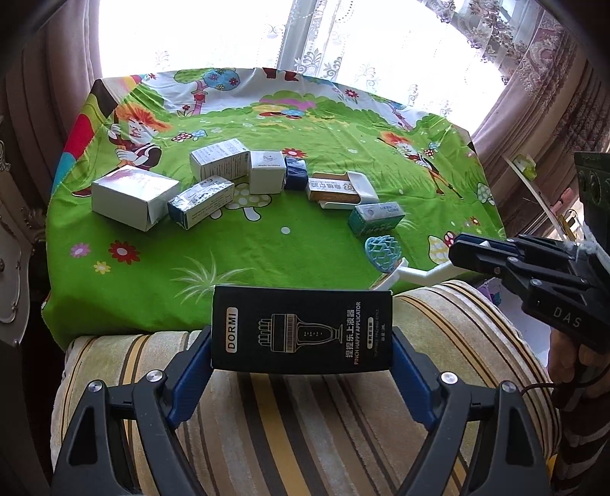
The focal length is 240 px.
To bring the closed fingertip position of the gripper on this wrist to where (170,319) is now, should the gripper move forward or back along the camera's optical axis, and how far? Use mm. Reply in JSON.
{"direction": "forward", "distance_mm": 45}

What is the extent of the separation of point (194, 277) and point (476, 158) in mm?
668

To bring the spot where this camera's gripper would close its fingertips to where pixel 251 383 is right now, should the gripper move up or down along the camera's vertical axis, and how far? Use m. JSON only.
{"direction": "down", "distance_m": 0.034}

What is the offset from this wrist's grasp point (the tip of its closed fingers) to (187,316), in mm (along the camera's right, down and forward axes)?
(-98, 10, 52)

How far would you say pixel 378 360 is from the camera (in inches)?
3.76

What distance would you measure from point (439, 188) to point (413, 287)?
29.8 cm

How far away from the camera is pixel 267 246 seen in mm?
242

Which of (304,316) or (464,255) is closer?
(304,316)

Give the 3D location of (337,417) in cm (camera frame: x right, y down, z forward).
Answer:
(2.0, 8.3, 10.6)

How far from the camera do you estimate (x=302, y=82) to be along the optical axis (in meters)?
0.518

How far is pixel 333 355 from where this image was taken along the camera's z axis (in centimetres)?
9.5

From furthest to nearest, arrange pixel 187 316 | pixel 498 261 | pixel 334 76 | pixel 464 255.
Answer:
pixel 334 76
pixel 187 316
pixel 464 255
pixel 498 261

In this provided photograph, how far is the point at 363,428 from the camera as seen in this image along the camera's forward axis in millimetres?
100

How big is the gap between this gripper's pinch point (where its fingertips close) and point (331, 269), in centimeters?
12.3

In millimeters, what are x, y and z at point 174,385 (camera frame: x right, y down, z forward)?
(-44, 43, 66)

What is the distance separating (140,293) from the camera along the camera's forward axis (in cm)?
17.4

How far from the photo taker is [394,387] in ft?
0.395

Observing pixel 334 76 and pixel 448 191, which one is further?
pixel 334 76

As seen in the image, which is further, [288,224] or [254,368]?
[288,224]

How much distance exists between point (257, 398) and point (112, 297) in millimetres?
153

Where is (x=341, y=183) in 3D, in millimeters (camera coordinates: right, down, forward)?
(55, -109, 301)

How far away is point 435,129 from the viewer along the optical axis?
0.526 meters

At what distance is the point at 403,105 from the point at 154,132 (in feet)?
2.495

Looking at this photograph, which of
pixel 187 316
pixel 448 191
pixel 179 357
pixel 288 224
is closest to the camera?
pixel 179 357

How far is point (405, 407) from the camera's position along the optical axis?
108mm

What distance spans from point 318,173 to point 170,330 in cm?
26.4

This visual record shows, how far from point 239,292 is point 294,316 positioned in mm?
26
